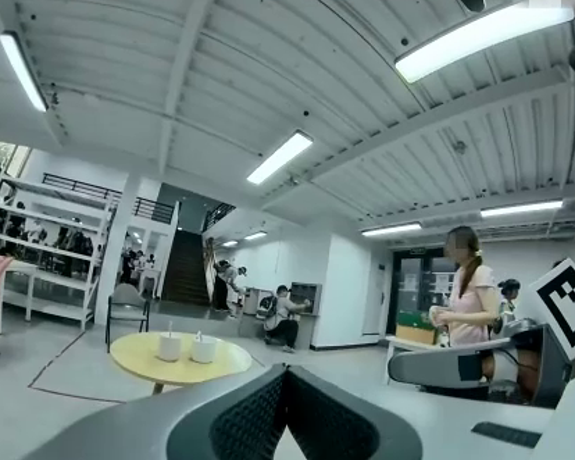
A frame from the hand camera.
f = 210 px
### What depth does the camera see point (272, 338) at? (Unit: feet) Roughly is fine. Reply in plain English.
By my estimate, point (272, 338) is 12 feet from the camera.

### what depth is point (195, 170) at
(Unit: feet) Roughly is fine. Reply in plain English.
The distance from the camera to point (195, 170) comes out to 13 feet.

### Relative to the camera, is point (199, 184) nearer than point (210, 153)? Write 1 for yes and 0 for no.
0

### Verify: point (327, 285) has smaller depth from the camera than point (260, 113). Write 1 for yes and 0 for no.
0

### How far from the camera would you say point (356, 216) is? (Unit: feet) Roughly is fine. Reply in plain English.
Along the camera's viewing axis, point (356, 216) is 15 feet out.

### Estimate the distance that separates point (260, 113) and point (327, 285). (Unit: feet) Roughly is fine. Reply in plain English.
The 3D distance between point (260, 113) and point (327, 285) comes to 11 feet.

